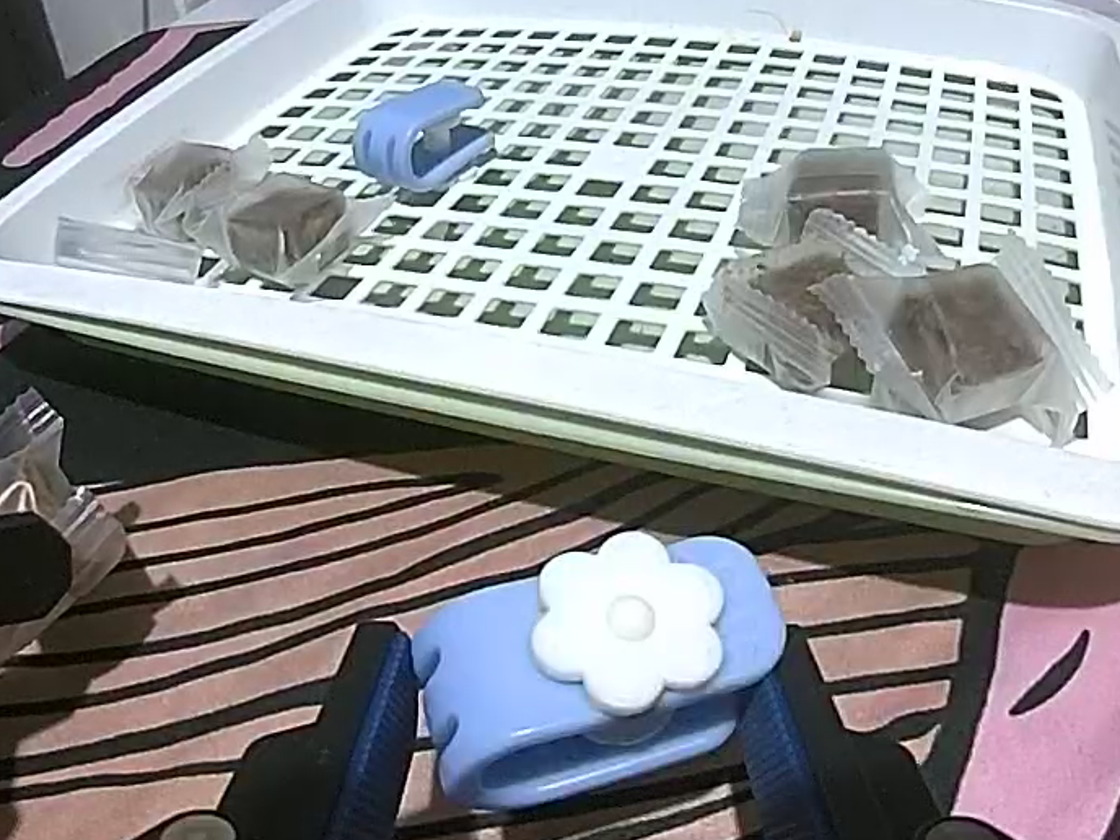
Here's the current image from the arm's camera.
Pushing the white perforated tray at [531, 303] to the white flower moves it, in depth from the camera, closer
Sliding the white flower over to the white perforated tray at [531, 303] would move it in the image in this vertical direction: up.
